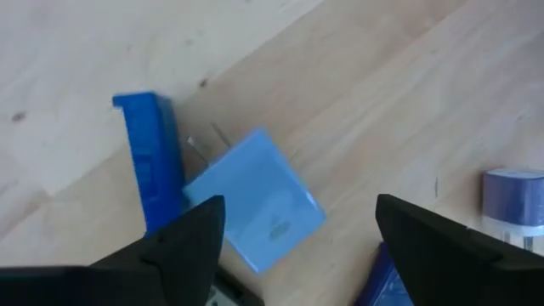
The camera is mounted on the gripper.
How far is the dark blue block at (149, 171) from the end effector fingertips?
Distance from the claw tips to the dark blue block at (149, 171) is estimated at 5.9 cm.
